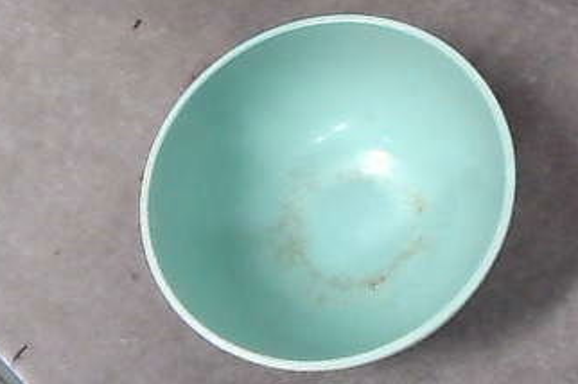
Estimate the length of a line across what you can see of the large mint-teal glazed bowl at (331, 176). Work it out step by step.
Real span ~ 12.2 cm
Opposite edges: (142, 192), (512, 192)
Span in pixels = 512 - 142 = 370 px
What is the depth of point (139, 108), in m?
0.36
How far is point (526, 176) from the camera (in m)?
0.29
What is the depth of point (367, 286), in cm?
29.8
